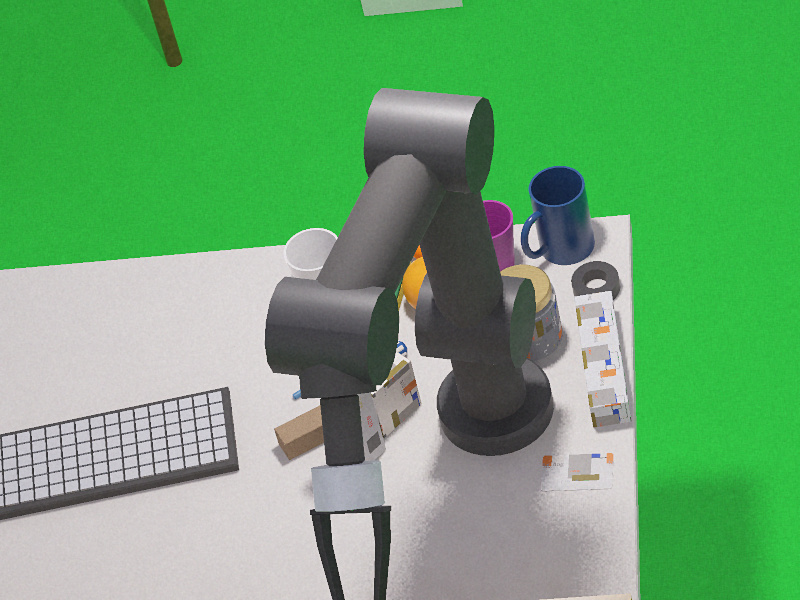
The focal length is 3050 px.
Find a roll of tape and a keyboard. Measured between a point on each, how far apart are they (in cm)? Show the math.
Roll of tape: at (595, 273), depth ≈ 386.0 cm
Keyboard: at (117, 453), depth ≈ 378.6 cm
Offset across the image ≈ 63.9 cm
Depth offset = 386.0 - 378.6 = 7.4 cm
Total distance = sqrt(offset across the image^2 + depth offset^2) = sqrt(63.9^2 + 7.4^2) = 64.3 cm
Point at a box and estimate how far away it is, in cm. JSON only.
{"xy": [396, 395], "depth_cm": 372.8}
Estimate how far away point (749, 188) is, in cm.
482.6
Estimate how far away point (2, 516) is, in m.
3.761
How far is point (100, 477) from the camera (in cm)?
376.5
